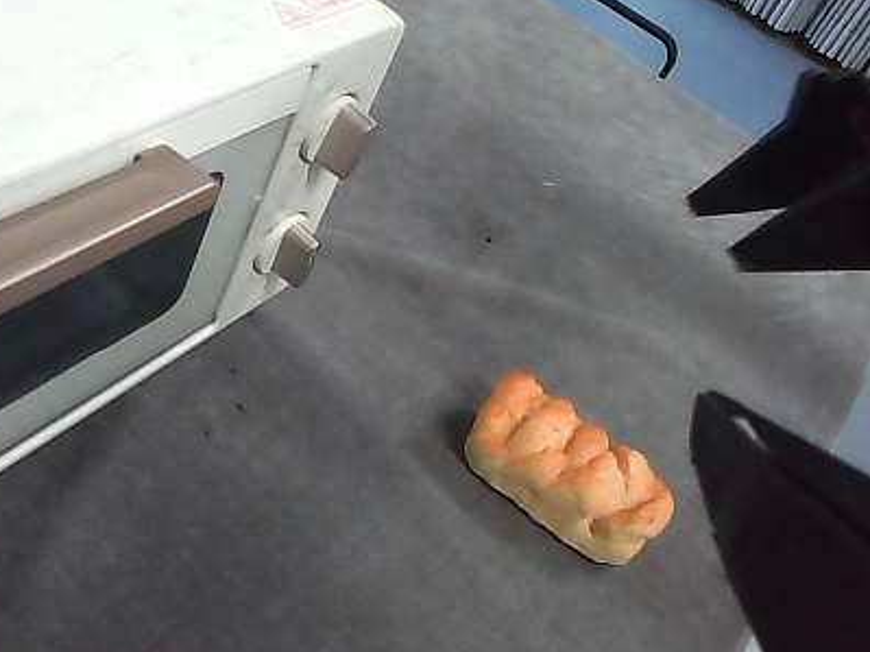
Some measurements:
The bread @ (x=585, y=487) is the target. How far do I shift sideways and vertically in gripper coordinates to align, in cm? 12.3 cm right, then 23.8 cm down
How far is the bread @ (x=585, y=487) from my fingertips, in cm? approximately 40.3 cm
